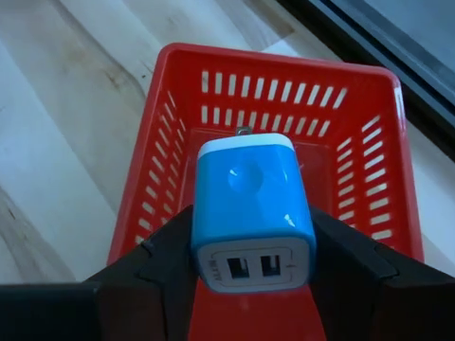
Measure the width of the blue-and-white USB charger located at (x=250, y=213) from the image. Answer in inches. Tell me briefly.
Close to 1.2 inches.

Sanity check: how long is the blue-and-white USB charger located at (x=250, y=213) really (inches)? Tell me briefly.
Estimated 1.8 inches.

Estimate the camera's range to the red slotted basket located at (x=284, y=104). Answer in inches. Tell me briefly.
It's roughly 6.5 inches from the lens.

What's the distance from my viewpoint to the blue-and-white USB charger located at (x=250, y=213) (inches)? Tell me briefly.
3.1 inches, roughly.

